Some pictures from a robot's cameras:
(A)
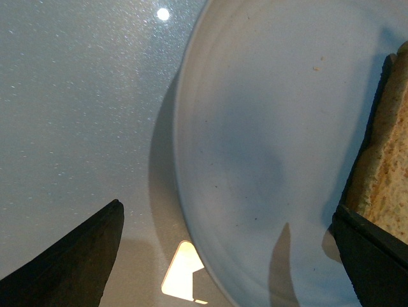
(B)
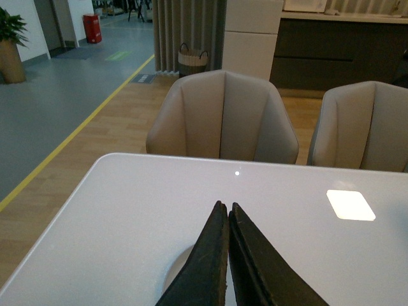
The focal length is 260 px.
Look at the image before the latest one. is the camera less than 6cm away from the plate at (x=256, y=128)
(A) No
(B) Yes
A
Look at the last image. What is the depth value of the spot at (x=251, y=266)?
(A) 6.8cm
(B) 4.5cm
A
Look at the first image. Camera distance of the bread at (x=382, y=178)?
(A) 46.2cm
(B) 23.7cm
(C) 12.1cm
C
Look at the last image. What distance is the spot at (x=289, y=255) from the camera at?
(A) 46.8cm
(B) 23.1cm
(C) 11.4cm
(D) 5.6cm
A
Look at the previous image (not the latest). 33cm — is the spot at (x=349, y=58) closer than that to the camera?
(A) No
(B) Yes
B
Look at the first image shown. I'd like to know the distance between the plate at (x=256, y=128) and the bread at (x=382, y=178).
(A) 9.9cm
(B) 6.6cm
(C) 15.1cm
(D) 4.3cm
B
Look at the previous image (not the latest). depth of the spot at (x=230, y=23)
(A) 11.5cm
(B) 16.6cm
A
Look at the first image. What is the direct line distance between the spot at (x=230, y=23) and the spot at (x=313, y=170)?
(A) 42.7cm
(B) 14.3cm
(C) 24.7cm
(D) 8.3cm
D
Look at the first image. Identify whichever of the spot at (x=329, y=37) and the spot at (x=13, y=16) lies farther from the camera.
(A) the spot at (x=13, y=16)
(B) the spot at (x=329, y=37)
B
